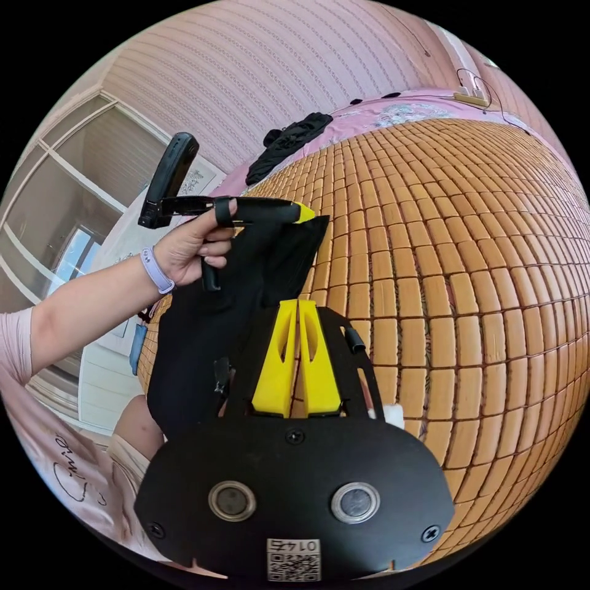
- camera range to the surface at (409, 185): 18.9 cm
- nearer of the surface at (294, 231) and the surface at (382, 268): The surface at (382, 268)
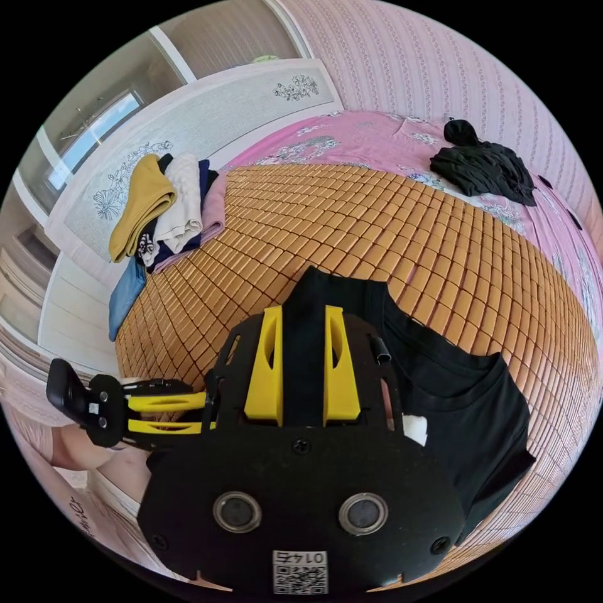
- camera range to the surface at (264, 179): 47.0 cm
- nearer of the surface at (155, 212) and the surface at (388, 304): The surface at (388, 304)
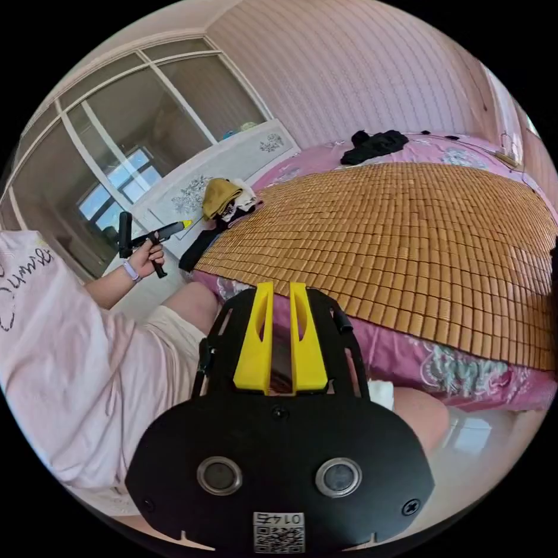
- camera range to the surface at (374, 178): 58.3 cm
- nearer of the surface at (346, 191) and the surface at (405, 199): The surface at (405, 199)
